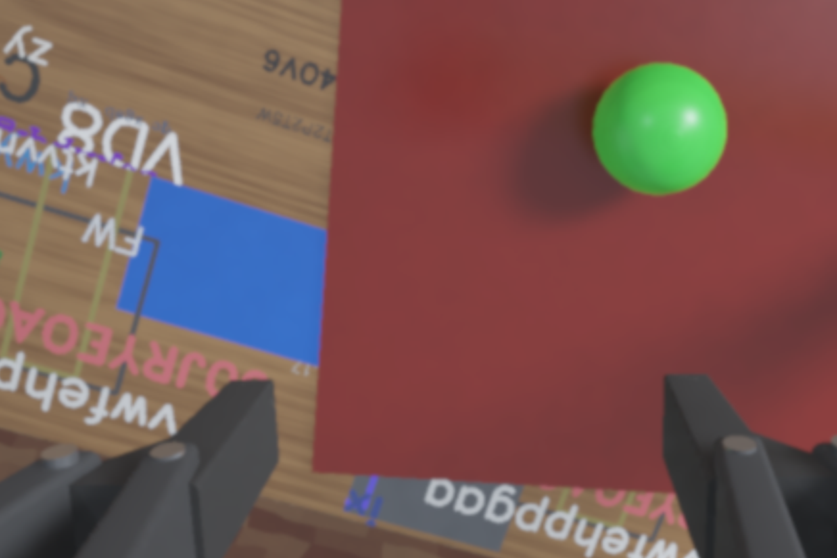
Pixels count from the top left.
Operator: Quick one: gripper-relative move to the ball @ (659,129), all three components in centimeters?
Robot: right by 7.5 centimeters / up by 2.4 centimeters / forward by 25.9 centimeters
Operator: Determine the left-right offset of the point at (8,202) from the fingertips. I need it in centimeters.
Robot: left by 26.4 centimeters
Operator: Which side would I find the point at (573,100) on relative to my fingers, left or right?
Robot: right
Operator: Tell me how far the end effector's fingertips are from the point at (795,81). I need it in centimeters.
Robot: 37.1 centimeters
Operator: In the hand cam, gripper up or down to aim squarely at the point at (573,100)?
Robot: up
